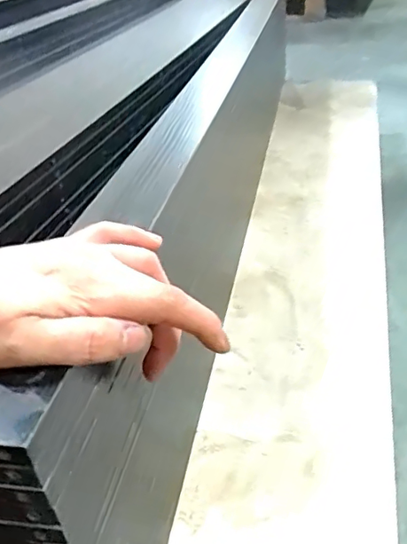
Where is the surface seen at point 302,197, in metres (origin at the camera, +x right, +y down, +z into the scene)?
(0.141, -0.106, 0.786)

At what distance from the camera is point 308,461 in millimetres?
425

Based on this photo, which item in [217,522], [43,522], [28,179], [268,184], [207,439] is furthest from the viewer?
[268,184]

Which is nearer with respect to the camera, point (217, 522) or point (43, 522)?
point (43, 522)

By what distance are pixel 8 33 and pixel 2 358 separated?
66.6 centimetres

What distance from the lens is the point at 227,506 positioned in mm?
398

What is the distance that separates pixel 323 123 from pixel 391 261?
0.337 m

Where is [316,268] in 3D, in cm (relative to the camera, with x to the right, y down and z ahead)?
(13.3, -0.4, 65.0)

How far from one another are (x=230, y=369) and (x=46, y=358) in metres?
0.303

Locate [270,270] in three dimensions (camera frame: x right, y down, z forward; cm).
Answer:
(8.1, -0.2, 66.1)

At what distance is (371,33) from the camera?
7.738ft

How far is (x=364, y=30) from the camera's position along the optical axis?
93.32 inches

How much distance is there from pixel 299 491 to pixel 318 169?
59.3 centimetres

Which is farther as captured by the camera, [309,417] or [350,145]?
[350,145]

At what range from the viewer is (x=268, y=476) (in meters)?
0.418

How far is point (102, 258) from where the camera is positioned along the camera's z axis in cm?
27.7

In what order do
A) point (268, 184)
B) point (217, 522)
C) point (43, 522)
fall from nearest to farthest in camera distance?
1. point (43, 522)
2. point (217, 522)
3. point (268, 184)

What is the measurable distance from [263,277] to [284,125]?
512mm

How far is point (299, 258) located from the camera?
0.668 m

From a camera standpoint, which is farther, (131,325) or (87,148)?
(87,148)

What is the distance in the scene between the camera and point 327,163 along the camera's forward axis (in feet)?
2.932

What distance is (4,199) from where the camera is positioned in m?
0.501

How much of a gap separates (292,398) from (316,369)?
0.151 feet
